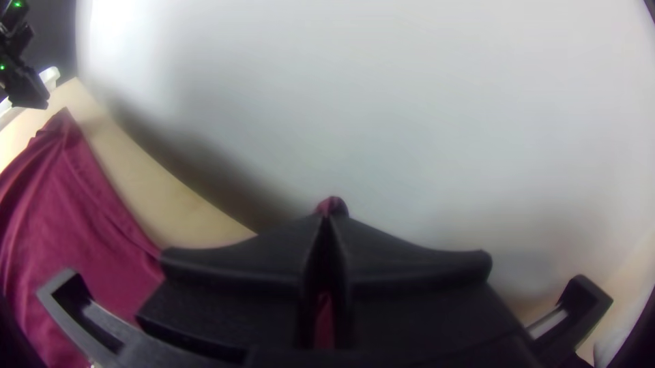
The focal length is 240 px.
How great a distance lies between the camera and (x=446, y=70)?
0.18m

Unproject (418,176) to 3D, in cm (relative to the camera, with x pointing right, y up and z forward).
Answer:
(9.9, -2.2, 24.4)

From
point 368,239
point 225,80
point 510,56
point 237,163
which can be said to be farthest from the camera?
point 237,163

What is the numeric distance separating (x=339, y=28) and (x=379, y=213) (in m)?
0.22

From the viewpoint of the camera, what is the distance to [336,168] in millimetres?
278

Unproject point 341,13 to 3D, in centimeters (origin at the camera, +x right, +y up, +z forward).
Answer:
(1.2, 13.2, 18.9)

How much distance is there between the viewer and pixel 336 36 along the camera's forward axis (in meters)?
0.20

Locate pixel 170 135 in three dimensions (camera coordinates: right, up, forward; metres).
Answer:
(-0.308, 0.041, 0.383)

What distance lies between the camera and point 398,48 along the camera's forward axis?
0.19 metres

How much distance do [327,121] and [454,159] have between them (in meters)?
0.14

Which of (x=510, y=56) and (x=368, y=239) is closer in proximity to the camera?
(x=368, y=239)

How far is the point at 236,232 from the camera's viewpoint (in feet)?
0.70

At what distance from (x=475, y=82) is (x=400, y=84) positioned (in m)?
0.07

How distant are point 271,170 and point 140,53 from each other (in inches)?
14.72

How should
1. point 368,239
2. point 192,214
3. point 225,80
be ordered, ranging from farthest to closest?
point 225,80 > point 192,214 > point 368,239

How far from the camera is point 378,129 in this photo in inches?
9.25

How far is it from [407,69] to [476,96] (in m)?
0.07

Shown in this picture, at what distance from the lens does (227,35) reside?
24.0 centimetres

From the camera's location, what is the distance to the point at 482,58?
0.16 meters

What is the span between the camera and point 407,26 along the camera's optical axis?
17.5 cm

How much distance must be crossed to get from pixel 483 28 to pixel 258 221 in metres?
0.42

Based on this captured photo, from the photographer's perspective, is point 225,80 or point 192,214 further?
point 225,80

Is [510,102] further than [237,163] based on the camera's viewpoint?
No
